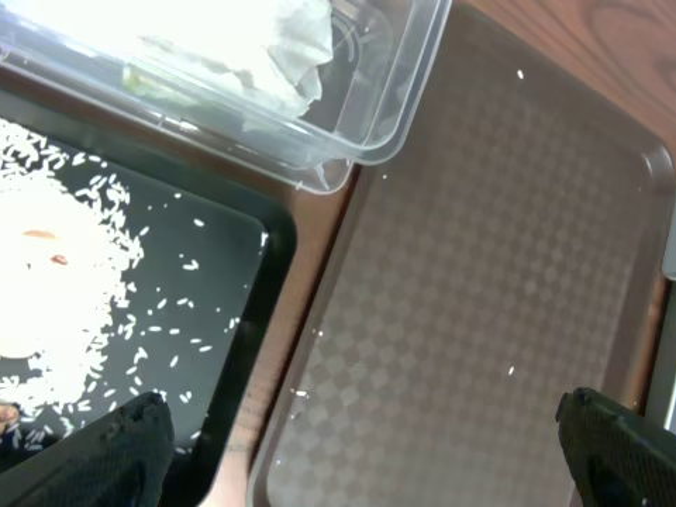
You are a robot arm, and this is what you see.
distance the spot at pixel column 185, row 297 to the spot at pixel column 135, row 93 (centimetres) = 12.1
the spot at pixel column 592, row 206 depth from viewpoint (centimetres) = 39.6
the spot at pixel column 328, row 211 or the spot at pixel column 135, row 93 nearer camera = spot at pixel column 135, row 93
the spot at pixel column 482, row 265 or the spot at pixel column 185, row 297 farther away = spot at pixel column 482, row 265
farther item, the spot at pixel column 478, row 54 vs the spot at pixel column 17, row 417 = spot at pixel column 478, row 54
